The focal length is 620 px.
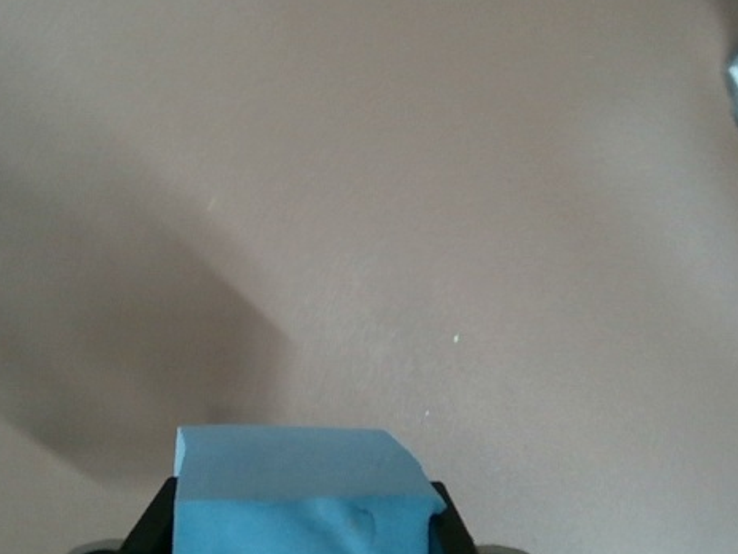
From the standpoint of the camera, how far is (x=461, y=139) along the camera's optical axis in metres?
0.239

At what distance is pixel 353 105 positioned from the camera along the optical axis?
0.223 meters

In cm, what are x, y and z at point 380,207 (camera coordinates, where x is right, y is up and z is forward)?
(0.4, 2.6, 23.3)

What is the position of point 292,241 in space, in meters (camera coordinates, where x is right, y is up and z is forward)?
(-0.028, 0.013, 0.224)

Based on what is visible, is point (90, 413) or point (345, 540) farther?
point (90, 413)

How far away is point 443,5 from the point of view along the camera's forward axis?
228 mm

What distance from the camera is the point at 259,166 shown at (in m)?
0.215

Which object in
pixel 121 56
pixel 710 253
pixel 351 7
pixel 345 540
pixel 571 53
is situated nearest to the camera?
pixel 345 540

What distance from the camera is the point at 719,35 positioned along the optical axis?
270 millimetres

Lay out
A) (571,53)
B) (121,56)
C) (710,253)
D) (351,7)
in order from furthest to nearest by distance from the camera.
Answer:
1. (710,253)
2. (571,53)
3. (351,7)
4. (121,56)

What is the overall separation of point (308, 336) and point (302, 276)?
23mm

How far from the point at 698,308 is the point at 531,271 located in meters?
0.095

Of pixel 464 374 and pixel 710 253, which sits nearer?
pixel 464 374

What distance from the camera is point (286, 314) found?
227 mm

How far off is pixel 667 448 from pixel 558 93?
180mm

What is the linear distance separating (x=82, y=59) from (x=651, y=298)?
0.249 m

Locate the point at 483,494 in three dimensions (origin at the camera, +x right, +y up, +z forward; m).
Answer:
(0.051, -0.096, 0.272)

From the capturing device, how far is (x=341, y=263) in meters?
0.232

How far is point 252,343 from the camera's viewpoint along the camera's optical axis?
22.5cm

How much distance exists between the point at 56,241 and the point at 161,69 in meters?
0.066

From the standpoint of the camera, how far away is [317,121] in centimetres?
22.0

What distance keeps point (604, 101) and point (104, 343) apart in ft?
0.705

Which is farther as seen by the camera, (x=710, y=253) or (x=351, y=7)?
(x=710, y=253)
